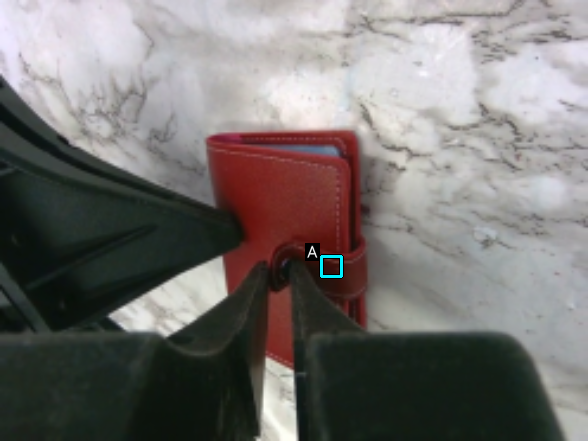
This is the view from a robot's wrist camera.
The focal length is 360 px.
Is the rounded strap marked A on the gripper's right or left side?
right
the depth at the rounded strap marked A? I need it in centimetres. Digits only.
13.6
